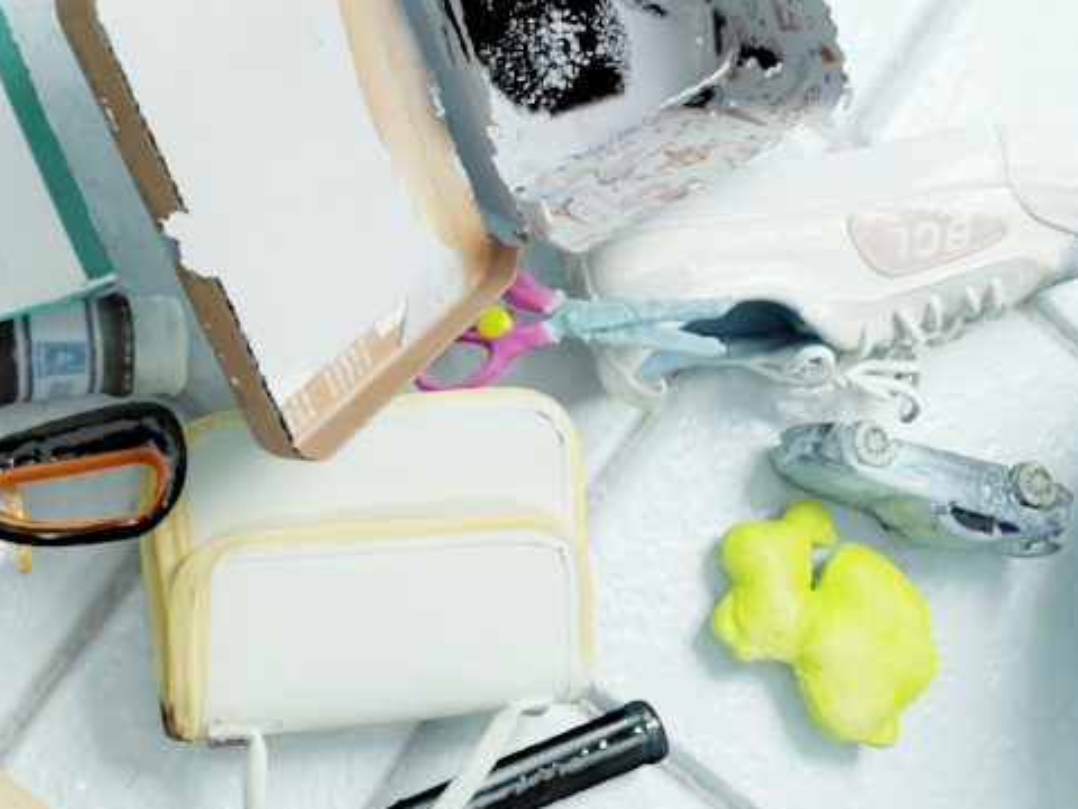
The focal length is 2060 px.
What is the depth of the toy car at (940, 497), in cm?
82.0
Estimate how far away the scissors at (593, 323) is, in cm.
76.7
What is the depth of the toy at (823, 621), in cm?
82.3
